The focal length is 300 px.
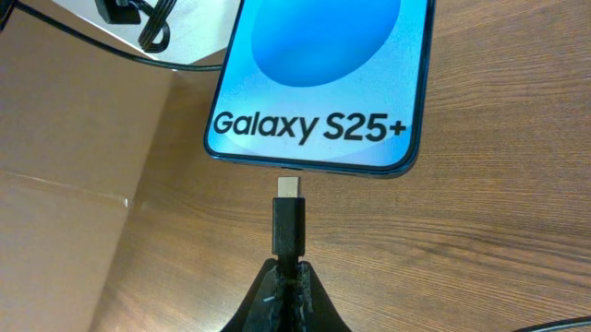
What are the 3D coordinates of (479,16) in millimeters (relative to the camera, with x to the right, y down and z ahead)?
(222, -177, 353)

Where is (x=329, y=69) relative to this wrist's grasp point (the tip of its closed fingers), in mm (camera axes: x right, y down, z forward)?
(12, -66, 4)

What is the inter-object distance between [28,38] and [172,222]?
1.743 ft

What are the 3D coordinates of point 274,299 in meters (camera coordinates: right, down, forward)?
(-0.004, 0.030, 0.067)

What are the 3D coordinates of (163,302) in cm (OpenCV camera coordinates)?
(-24.6, 26.4, 56.8)

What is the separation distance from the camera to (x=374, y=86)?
9.1cm

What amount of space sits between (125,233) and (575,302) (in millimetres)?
859

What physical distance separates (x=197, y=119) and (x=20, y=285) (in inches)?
20.75

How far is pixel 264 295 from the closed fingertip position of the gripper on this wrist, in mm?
28

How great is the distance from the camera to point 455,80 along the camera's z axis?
346mm

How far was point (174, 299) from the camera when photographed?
550mm

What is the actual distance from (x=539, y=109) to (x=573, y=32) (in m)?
0.082

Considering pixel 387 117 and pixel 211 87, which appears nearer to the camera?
pixel 387 117

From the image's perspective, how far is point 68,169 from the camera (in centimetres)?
71.8

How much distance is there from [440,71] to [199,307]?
50.8cm

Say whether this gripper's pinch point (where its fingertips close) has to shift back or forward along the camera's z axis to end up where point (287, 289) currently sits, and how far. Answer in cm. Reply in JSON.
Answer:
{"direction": "back", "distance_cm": 2.1}

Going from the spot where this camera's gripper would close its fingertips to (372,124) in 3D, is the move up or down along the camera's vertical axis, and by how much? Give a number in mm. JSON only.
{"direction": "up", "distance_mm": 47}

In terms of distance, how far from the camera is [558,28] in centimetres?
29.7

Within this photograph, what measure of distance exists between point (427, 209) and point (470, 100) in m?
0.131

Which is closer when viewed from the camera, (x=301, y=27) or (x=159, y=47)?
(x=301, y=27)

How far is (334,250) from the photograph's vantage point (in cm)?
37.4

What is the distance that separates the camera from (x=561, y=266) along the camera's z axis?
0.783 ft

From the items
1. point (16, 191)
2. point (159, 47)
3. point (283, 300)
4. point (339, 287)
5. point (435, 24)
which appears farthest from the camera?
point (16, 191)

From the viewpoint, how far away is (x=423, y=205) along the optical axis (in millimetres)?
323

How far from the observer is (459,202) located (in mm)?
302

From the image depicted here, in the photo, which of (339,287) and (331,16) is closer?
(331,16)

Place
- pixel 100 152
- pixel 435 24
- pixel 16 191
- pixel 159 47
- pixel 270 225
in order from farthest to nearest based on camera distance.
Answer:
1. pixel 100 152
2. pixel 16 191
3. pixel 270 225
4. pixel 435 24
5. pixel 159 47
